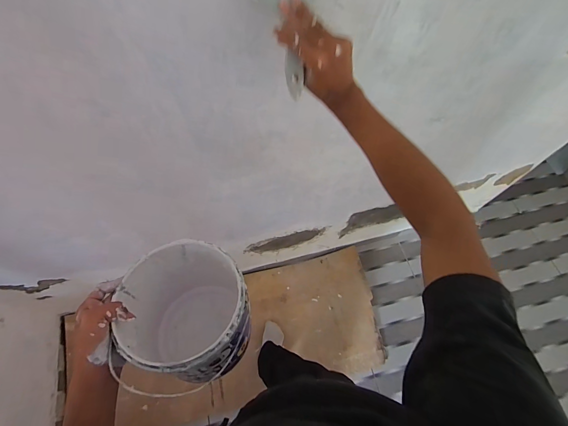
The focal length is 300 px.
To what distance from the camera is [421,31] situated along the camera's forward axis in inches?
22.32

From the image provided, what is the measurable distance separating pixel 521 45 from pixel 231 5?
2.169 ft

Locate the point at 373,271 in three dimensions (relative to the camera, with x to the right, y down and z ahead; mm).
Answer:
(553, 359, 1827)

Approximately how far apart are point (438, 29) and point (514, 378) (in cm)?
60.3

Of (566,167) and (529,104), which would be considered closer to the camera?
(529,104)

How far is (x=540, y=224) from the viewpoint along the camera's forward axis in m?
2.013

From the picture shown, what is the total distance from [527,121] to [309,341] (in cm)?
134.7

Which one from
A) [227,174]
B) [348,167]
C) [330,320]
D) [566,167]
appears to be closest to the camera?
[227,174]

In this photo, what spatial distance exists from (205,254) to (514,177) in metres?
1.634

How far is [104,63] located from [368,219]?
1224 millimetres

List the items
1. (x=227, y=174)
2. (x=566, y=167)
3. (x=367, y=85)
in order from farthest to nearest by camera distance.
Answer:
(x=566, y=167) → (x=227, y=174) → (x=367, y=85)

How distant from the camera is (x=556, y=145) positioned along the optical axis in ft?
4.093

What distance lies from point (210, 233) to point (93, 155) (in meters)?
0.458

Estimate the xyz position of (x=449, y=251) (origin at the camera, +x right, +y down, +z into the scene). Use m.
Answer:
(0.202, 0.047, 0.362)

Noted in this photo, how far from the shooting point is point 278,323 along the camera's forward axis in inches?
64.78

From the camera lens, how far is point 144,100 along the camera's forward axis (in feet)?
1.782

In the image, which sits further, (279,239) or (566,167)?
(566,167)

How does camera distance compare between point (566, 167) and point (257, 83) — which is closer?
point (257, 83)

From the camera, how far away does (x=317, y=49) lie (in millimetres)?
403

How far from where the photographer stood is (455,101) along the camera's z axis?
0.781m

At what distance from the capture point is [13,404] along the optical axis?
1188 mm

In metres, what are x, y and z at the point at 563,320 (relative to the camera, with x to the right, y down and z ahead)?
(1.667, 0.639, 1.768)

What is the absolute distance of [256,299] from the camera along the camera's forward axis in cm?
168.3
